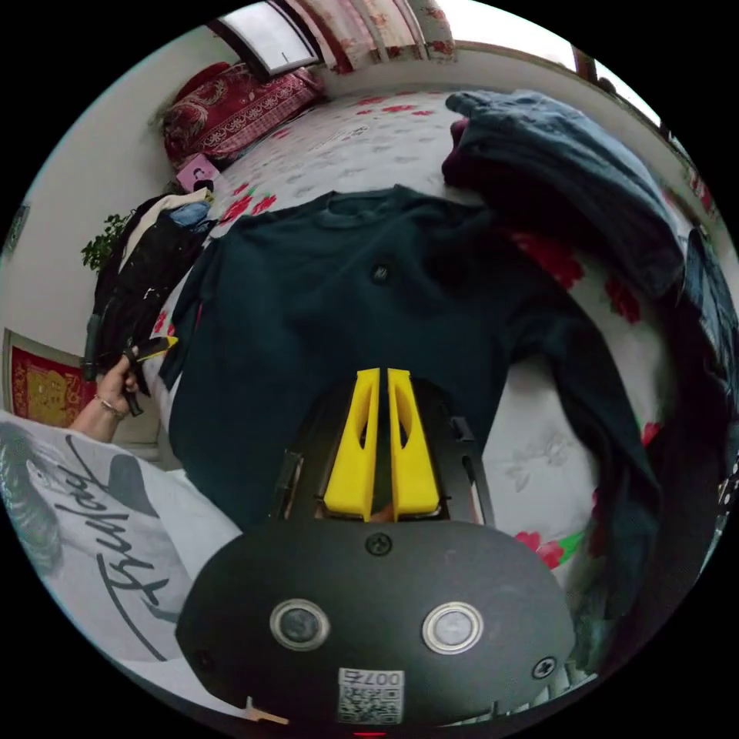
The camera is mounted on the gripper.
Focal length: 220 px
sensor-to-spot at (365, 199) distance: 11.6 inches.
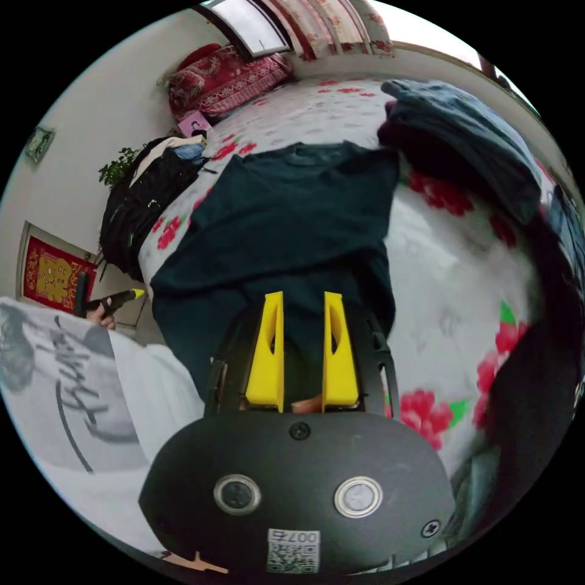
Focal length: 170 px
sensor-to-spot at (443, 253) distance: 7.5 inches.
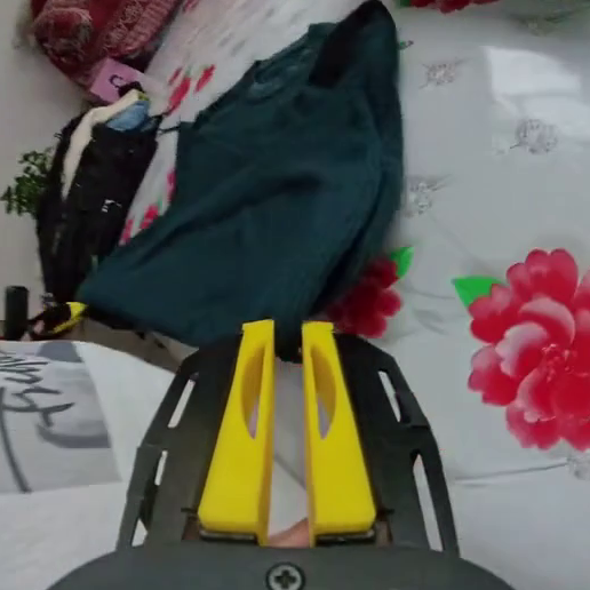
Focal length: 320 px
sensor-to-spot at (29, 178) distance: 43.1 inches.
